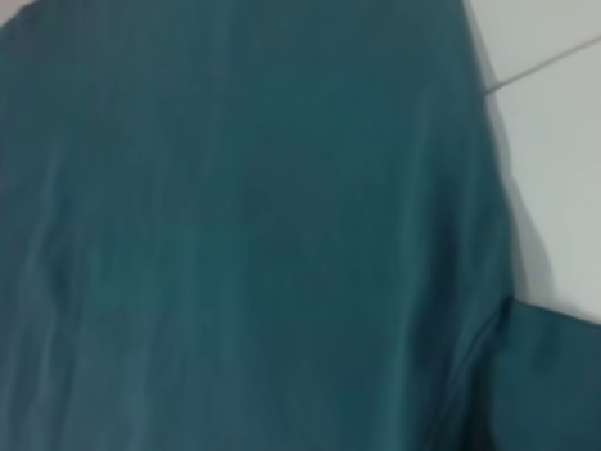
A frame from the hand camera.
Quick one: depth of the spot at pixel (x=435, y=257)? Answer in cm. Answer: 28.5 cm
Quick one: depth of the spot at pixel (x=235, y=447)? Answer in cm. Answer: 29.9 cm
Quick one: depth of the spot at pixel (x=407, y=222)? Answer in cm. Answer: 30.2 cm
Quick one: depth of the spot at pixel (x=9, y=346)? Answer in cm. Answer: 42.6 cm
